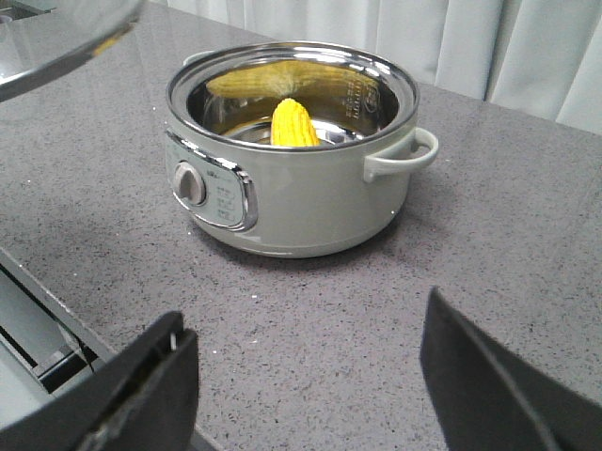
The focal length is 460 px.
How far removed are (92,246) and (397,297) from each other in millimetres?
300

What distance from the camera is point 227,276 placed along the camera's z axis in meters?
0.43

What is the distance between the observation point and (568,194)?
0.54 meters

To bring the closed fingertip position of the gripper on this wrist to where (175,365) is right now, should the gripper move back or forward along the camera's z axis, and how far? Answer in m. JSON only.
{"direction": "back", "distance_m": 0.017}

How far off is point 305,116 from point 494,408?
0.44m

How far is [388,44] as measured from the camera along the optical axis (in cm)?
78.3

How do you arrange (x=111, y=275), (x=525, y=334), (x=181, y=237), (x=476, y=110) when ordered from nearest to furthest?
1. (x=525, y=334)
2. (x=111, y=275)
3. (x=181, y=237)
4. (x=476, y=110)

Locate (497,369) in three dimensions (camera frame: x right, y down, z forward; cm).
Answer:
(3.5, 2.7, 8.1)

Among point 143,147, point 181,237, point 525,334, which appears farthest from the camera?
point 143,147

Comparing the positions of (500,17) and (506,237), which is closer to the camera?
(506,237)

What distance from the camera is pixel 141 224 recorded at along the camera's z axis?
492 mm

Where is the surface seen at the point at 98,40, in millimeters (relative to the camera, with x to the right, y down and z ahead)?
(-123, -107, 287)

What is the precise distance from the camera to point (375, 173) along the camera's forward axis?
0.38 metres

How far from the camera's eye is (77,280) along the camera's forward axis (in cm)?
42.9

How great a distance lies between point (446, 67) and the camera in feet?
2.42

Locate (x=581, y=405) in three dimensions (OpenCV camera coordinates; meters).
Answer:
(0.043, 0.029, 0.070)

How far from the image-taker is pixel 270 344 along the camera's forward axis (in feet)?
1.24

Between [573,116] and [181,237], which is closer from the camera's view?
[181,237]

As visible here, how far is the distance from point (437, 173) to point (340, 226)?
0.729 feet

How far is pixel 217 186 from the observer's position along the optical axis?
1.261 feet

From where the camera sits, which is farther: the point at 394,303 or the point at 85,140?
the point at 85,140

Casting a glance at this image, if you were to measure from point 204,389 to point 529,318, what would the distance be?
10.88 inches

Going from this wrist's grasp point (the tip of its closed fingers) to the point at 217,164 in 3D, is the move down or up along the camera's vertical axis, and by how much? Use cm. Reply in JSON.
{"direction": "up", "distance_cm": 7.2}

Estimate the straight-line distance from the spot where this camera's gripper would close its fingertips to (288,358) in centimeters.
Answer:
26.3

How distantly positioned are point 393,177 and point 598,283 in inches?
8.67

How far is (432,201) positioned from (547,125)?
0.28 meters

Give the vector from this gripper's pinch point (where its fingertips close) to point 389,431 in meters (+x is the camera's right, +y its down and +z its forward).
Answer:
(0.060, 0.118, 0.206)
